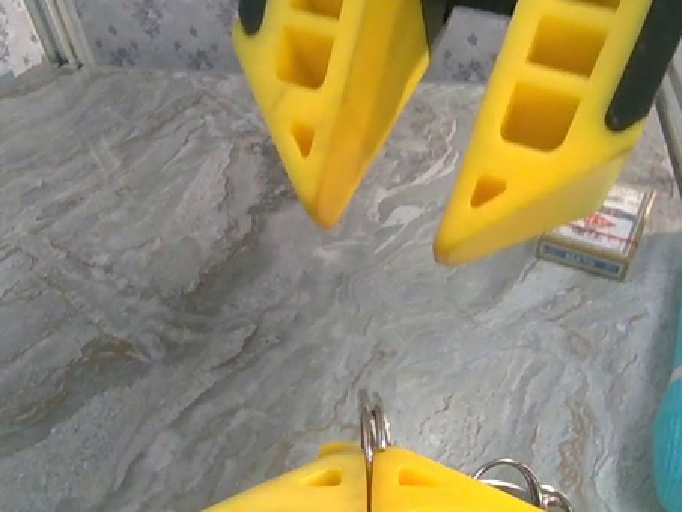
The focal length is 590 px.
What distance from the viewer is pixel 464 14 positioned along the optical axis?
0.62 meters

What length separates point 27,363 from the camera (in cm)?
35.6

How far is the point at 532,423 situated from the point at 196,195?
1.028ft

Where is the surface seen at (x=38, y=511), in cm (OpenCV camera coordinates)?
(-14.5, 12.2, 28.3)

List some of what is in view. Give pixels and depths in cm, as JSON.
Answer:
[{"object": "small box", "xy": [601, 225], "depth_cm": 38.6}]

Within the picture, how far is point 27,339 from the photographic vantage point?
37.2 cm

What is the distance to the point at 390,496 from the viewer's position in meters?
0.07

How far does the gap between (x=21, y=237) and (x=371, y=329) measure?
0.938 feet

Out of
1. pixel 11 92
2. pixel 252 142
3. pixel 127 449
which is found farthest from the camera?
pixel 11 92

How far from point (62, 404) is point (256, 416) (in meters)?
0.11

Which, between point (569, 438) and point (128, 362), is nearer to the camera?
point (569, 438)

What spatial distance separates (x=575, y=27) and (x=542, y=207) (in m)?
0.03

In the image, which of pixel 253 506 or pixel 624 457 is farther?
pixel 624 457

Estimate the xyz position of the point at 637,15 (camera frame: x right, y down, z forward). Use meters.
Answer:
(0.046, -0.037, 0.089)

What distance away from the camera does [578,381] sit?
0.32 m

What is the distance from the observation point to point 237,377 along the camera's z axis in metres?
0.34

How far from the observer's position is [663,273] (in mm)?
375

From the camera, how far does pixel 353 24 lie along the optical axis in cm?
10.5
